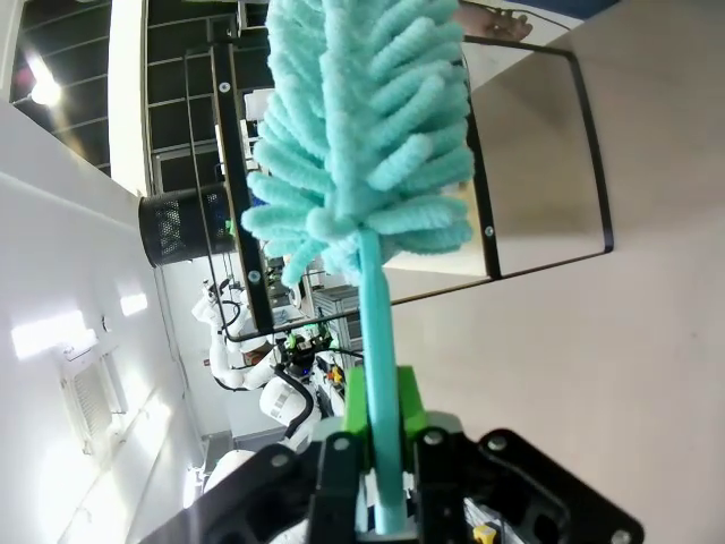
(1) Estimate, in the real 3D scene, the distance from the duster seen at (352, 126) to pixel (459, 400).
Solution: 0.709 metres.
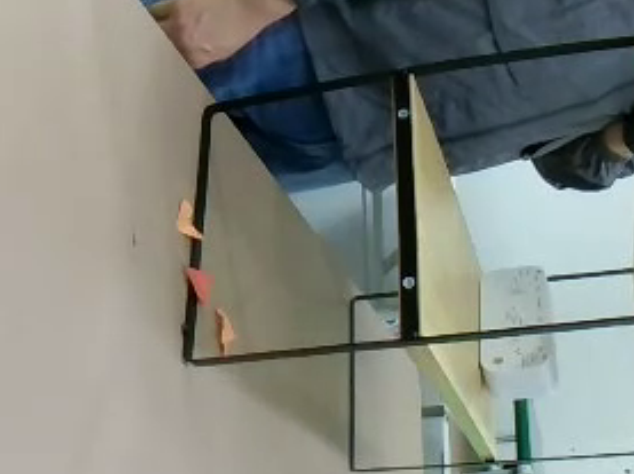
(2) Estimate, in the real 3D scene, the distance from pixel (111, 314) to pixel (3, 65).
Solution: 0.154 metres.
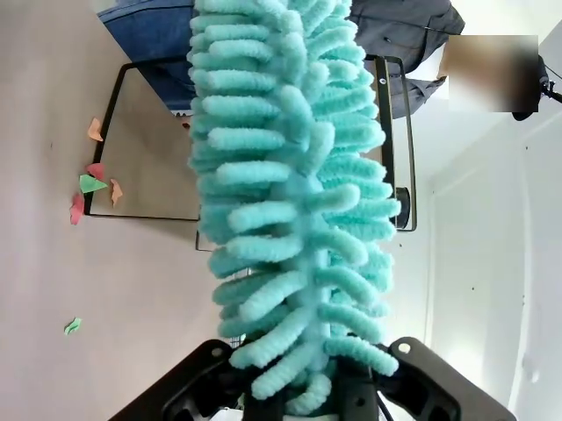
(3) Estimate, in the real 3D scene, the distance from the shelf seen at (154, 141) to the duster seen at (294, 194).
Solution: 0.448 metres.
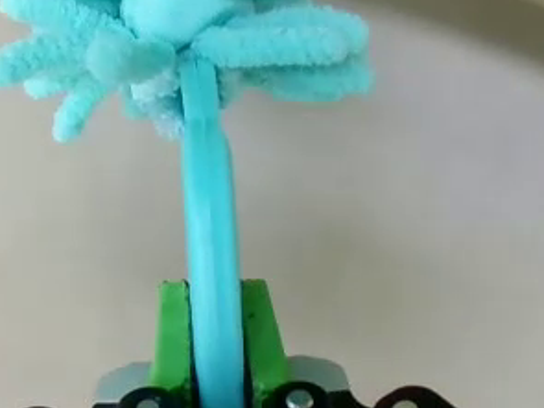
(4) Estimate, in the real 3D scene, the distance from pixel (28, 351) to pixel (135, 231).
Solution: 0.104 metres.
